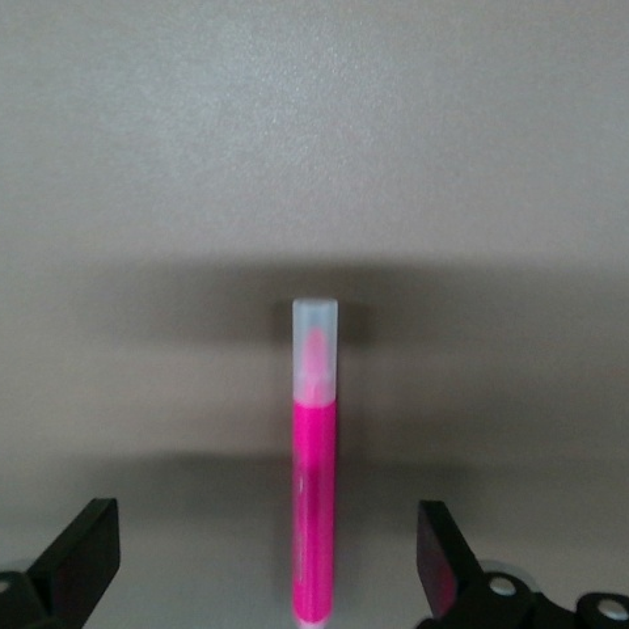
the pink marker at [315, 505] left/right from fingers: Right 0.015 m
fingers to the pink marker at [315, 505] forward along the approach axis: 0.022 m
